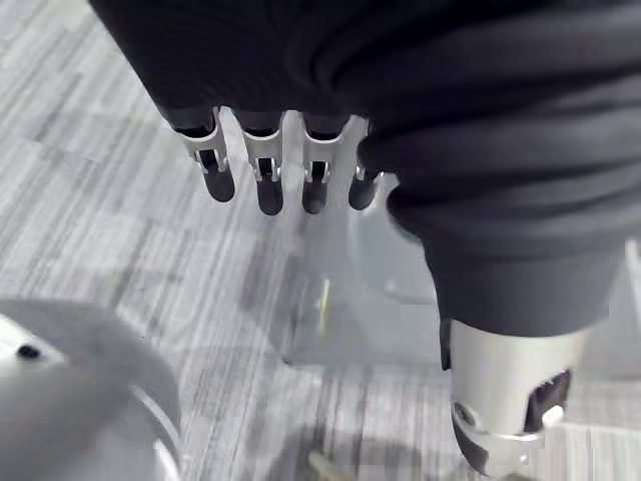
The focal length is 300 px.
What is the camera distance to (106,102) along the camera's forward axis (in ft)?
1.956

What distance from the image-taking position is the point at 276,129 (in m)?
0.130

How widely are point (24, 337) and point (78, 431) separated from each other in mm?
71

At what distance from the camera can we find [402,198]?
0.065 metres

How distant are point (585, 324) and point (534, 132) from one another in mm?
36

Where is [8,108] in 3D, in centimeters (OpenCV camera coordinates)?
(-56.8, -25.1, 53.0)

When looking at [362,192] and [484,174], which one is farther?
[362,192]

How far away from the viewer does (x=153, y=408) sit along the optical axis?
0.197 metres

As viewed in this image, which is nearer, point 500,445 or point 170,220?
point 500,445

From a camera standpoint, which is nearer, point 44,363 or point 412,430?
point 44,363

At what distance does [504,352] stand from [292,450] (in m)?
0.565

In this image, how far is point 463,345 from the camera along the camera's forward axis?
0.070 m

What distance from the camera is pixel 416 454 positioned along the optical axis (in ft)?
1.947

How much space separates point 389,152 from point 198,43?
0.146ft

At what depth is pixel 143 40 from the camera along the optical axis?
0.210 feet

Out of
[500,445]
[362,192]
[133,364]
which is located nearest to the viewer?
[500,445]

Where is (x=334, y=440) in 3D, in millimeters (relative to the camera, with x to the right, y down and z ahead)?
(10, 341, 544)

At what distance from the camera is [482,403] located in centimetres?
7.3

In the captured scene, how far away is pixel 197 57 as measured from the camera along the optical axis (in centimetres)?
6.6

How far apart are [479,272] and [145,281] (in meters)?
0.581

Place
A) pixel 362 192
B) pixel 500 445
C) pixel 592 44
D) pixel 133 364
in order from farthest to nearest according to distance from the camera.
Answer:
pixel 133 364 → pixel 362 192 → pixel 500 445 → pixel 592 44

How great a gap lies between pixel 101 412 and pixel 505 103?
254 millimetres

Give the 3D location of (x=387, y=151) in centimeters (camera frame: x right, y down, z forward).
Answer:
(1.2, -2.0, 6.2)
